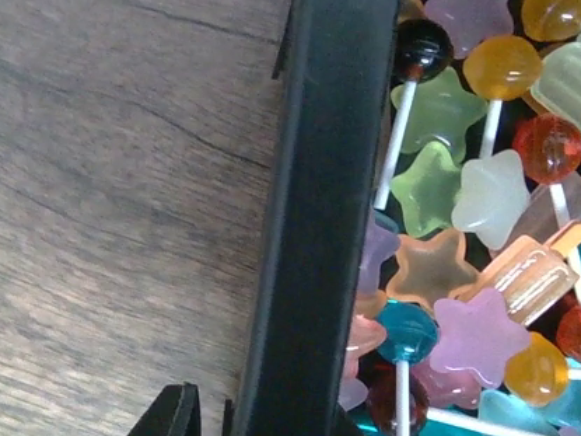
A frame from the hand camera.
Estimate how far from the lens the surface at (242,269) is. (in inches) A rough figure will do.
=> 5 inches.
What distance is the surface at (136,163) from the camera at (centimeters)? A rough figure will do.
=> 13 centimeters.
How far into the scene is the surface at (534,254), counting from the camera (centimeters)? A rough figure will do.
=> 13 centimeters.
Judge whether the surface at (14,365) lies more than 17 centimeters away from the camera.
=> No.
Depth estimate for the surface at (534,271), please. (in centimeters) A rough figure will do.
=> 13 centimeters.
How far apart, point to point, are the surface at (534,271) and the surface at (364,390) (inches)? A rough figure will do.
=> 2 inches.
